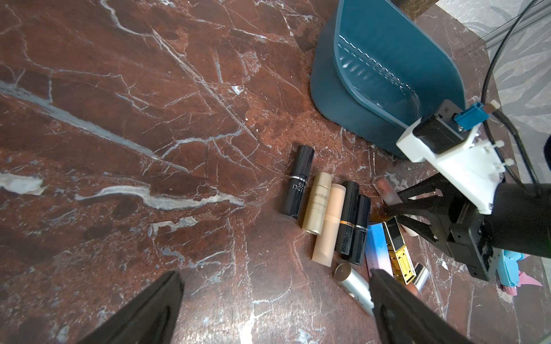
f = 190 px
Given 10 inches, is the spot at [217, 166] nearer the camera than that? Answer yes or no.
Yes
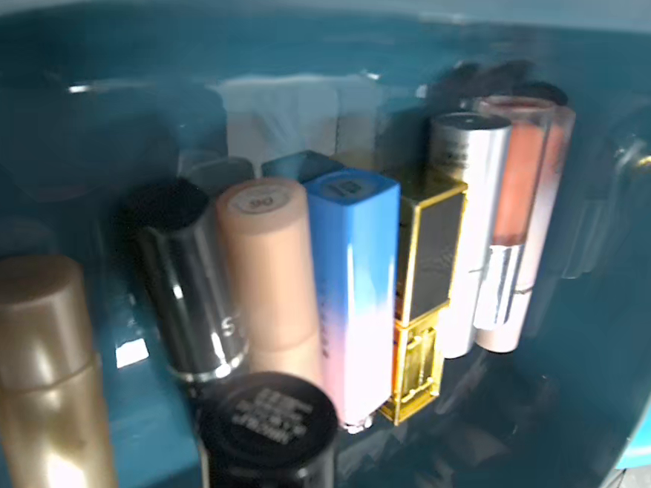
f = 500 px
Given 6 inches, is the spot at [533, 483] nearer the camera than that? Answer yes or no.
No
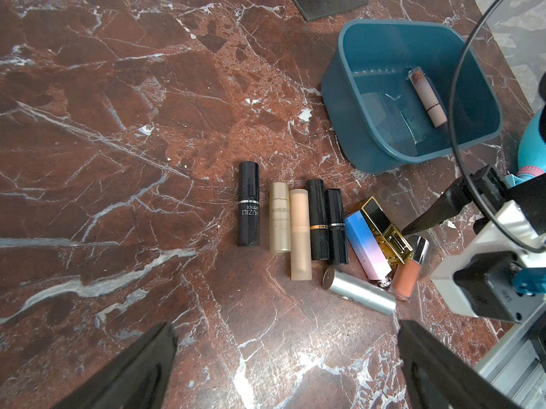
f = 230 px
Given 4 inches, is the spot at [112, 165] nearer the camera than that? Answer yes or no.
No
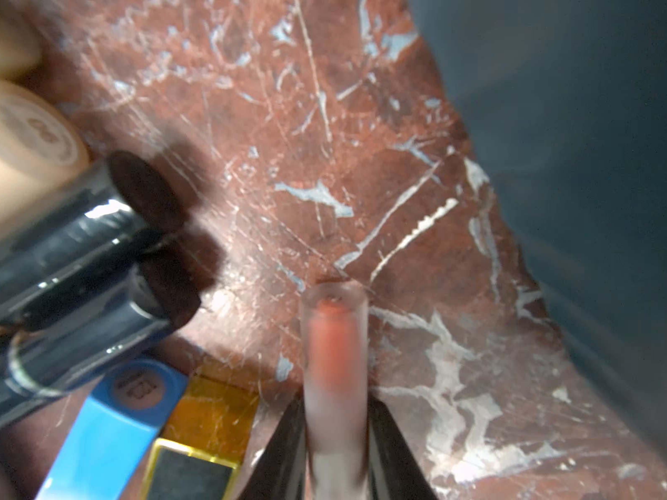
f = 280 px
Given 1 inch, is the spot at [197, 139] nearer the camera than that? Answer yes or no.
No
